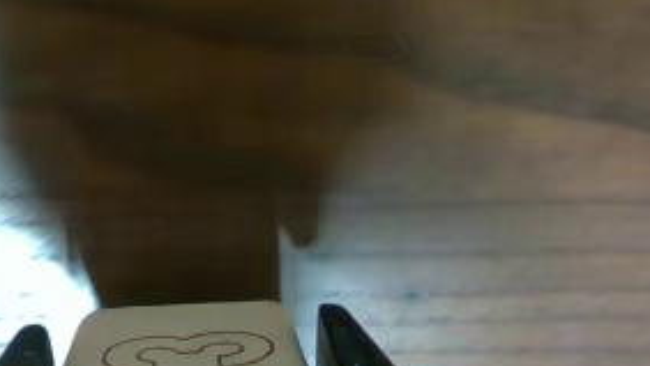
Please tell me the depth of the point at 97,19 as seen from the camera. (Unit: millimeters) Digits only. 93
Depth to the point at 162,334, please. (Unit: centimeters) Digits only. 9.2
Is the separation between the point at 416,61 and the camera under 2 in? no
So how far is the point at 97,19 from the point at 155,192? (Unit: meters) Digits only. 0.026
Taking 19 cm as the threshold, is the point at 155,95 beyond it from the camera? no
